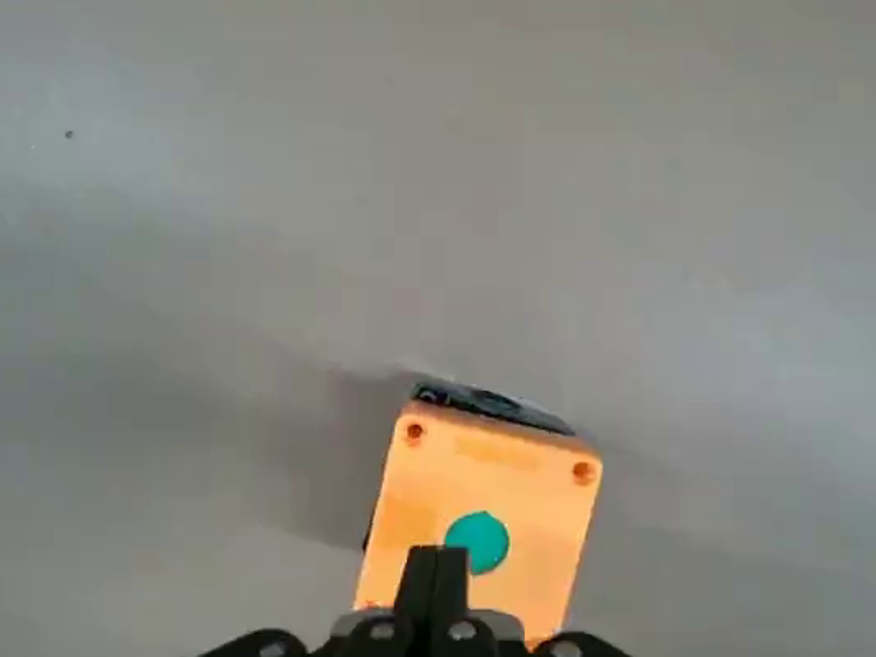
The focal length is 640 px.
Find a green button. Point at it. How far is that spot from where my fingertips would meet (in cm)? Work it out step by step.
Where the fingertips would meet: pixel (441, 581), depth ≈ 15.6 cm
Green button: pixel (481, 533), depth ≈ 21.0 cm
Ahead = object depth − fingertip depth = 21.0 − 15.6 = 5.4 cm
Right of the fingertips ≈ 1.0 cm
Down from the fingertips ≈ 0.2 cm
Distance = √(ahead² + right² + down²) = √(5.4² + 1.0² + 0.2²) = 5.5 cm
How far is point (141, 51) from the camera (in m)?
0.263
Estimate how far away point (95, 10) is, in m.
0.260
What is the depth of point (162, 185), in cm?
26.8
